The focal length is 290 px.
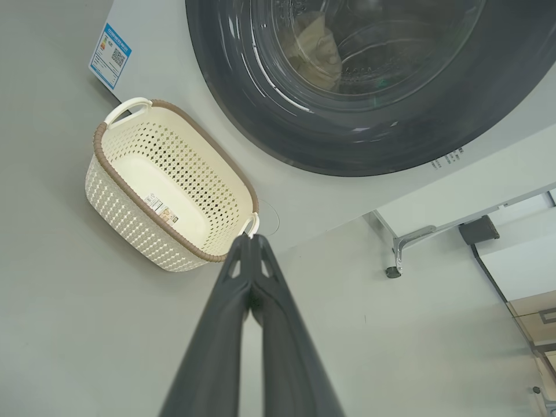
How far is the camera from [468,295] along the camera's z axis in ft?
7.238

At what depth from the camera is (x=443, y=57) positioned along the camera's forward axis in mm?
379

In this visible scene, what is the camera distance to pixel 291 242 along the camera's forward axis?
0.637 m

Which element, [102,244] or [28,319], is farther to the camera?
[102,244]

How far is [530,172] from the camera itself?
1.051 meters

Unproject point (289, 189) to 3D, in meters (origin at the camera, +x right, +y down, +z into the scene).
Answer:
(0.023, -0.038, 0.558)

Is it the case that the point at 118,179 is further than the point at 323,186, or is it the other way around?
the point at 323,186

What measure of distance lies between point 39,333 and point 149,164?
13.73 inches

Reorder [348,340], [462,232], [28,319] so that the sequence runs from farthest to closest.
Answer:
[462,232] > [348,340] > [28,319]

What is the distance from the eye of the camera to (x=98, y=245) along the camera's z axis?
43.1 cm

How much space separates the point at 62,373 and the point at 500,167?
1346 mm

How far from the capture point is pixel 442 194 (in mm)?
1181

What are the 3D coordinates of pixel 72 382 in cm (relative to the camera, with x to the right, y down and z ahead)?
(-26.2, 22.5, 33.3)

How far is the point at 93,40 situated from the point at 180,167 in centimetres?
39.6

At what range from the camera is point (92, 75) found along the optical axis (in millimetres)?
566

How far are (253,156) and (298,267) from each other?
1.292 ft

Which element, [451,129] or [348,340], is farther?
[348,340]

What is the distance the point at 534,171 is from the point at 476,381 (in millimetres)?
1110

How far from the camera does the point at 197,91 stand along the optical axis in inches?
19.47

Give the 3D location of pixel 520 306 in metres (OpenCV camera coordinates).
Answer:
(2.952, 1.189, 3.631)

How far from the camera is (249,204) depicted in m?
0.559

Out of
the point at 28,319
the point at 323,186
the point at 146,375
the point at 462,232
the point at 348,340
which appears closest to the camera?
the point at 28,319

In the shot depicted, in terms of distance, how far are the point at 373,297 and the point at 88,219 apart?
0.966m
